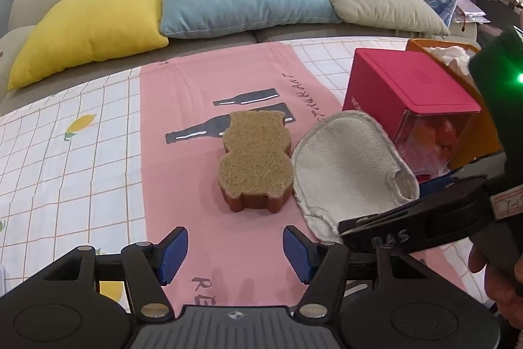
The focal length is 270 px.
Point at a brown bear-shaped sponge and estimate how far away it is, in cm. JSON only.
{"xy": [256, 161], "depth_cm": 27.2}
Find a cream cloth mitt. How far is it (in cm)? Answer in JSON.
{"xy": [346, 165], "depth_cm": 26.0}
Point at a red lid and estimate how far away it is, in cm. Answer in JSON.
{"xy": [411, 85], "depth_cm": 21.0}
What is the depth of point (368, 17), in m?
0.535
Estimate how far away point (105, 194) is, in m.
0.297
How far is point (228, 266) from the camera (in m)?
0.237
